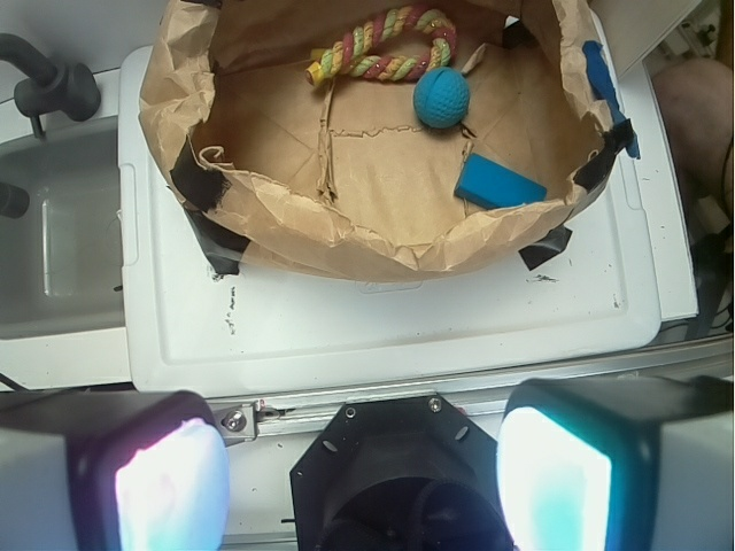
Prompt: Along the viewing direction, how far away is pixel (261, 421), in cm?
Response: Approximately 27.9 centimetres.

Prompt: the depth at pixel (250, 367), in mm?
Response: Approximately 284 millimetres.

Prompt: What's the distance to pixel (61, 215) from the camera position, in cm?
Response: Approximately 38.8 centimetres.

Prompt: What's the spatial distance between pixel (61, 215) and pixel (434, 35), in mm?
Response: Approximately 407 millimetres.

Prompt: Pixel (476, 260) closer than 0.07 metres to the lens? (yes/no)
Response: No.

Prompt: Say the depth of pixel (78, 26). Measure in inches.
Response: Approximately 10.9 inches.

